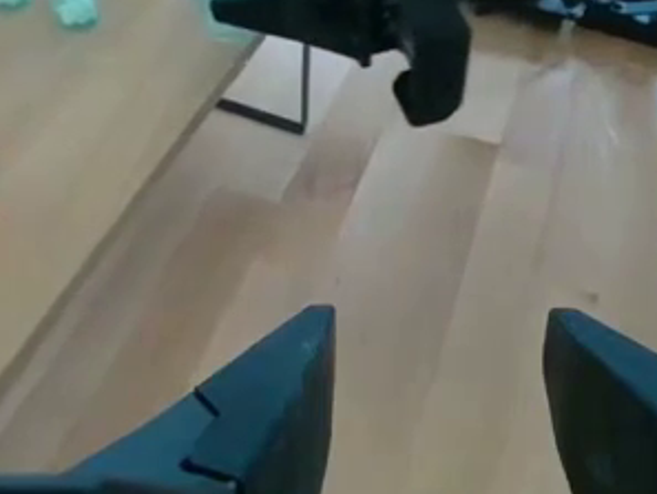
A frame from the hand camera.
<question>Not the pixel distance, the real one: how far is the surface at <421, 258> from the surface at <89, 251>?</question>
<answer>25.2 centimeters</answer>
<question>In terms of depth, which comes first from the camera: the surface at <410, 384> or the surface at <251, 23>?</question>
<answer>the surface at <251, 23></answer>
<question>Depth-wise, which is further back, the surface at <421, 258> or the surface at <516, 65>?</question>
<answer>the surface at <516, 65></answer>
<question>Has the surface at <264, 375> got more than 6 centimeters of space between it and the camera?</question>
<answer>yep</answer>
<question>Give the range difference of the surface at <432, 171> relative to the surface at <89, 251>.</question>
<answer>23.3 centimeters</answer>
<question>Any idea how far the surface at <251, 23> is from the surface at <432, 171>?</question>
<answer>24.0 centimeters</answer>
